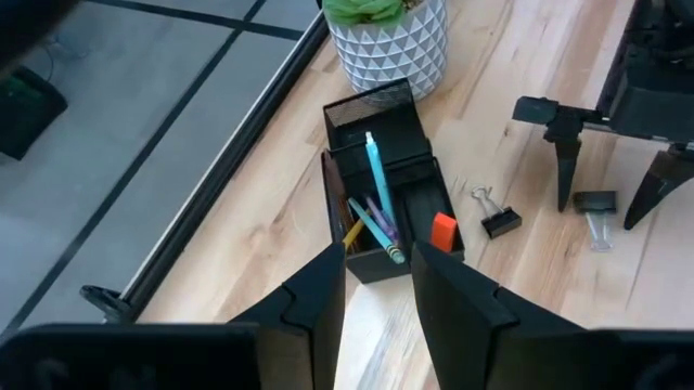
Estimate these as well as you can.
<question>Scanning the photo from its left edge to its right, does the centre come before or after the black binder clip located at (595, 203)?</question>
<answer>before</answer>
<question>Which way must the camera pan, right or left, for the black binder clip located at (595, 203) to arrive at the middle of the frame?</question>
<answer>right</answer>
